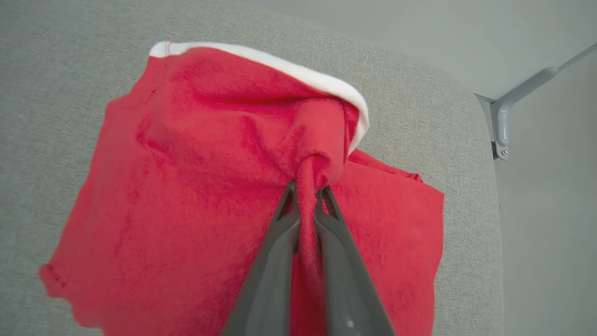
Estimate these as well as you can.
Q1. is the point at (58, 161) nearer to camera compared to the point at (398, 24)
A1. Yep

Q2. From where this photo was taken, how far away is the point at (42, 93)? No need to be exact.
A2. 191 mm

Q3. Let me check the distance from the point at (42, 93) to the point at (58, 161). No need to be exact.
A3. 71 mm

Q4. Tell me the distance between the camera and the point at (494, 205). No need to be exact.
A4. 245 mm

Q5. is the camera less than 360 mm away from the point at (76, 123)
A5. Yep

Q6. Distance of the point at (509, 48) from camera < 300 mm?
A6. Nope

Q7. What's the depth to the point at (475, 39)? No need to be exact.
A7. 541 mm

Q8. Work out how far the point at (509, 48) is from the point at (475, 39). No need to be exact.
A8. 89 mm

